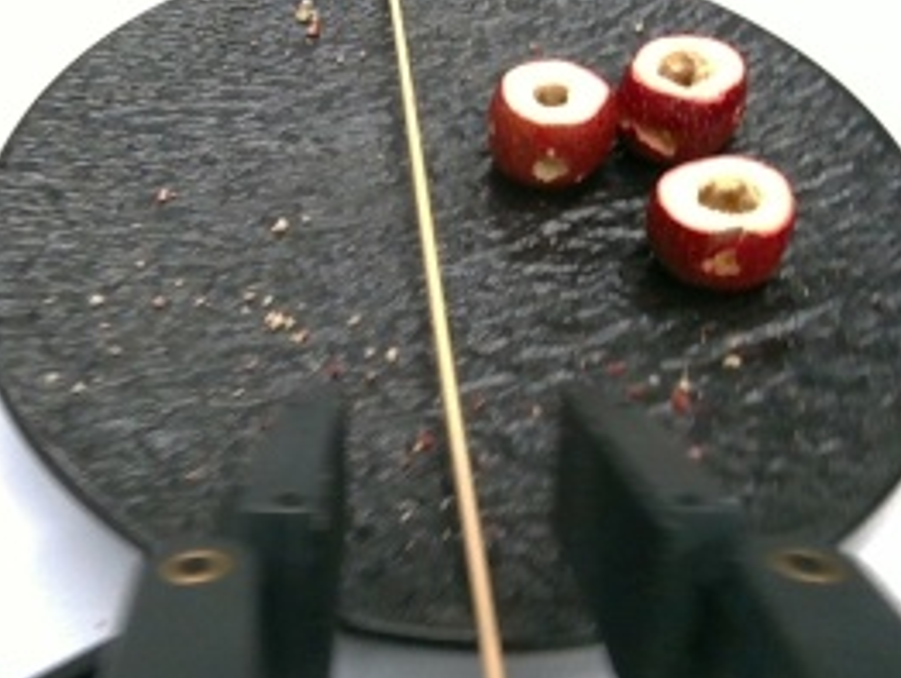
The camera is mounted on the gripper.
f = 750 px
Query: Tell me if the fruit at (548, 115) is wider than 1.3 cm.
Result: Yes
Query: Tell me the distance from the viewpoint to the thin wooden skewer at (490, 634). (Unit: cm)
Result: Roughly 11.2 cm from the viewpoint.
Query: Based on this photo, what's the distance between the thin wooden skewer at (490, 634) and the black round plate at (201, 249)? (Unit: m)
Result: Looks like 0.107 m.
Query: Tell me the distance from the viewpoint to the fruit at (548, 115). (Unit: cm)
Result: Roughly 17.1 cm from the viewpoint.
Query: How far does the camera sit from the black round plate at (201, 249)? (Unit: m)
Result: Depth: 0.170 m.
